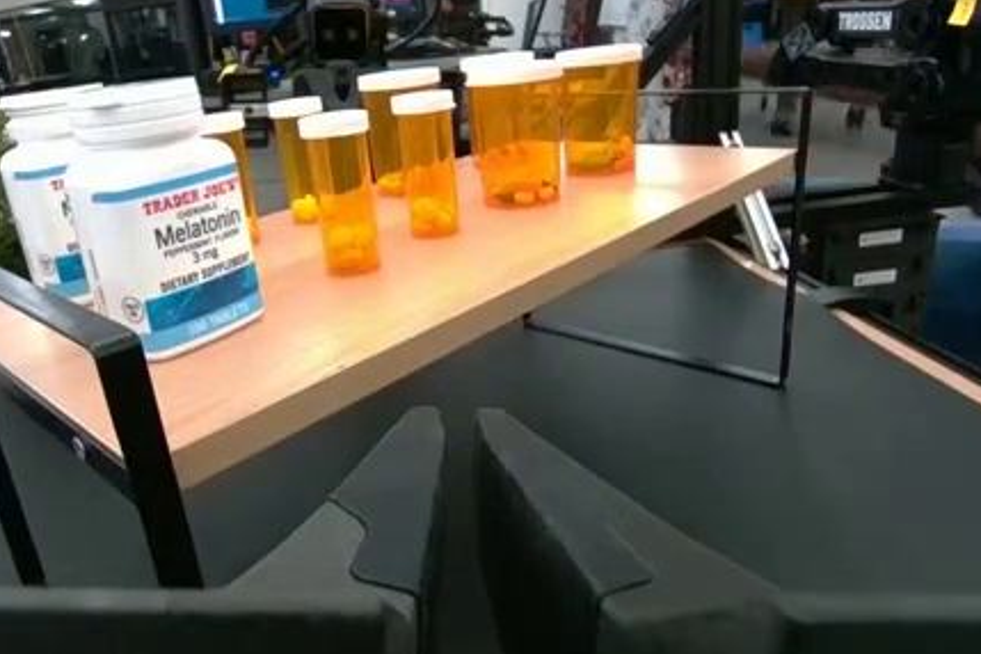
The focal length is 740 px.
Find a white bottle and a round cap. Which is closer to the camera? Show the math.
White bottle: at (156, 174), depth ~ 22.1 cm
Round cap: at (431, 99), depth ~ 31.4 cm
Depths: 22.1 < 31.4
Answer: white bottle
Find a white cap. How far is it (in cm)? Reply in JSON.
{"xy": [344, 122], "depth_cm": 27.6}
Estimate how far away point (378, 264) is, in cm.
30.7
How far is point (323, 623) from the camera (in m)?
0.04
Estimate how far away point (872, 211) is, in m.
0.76
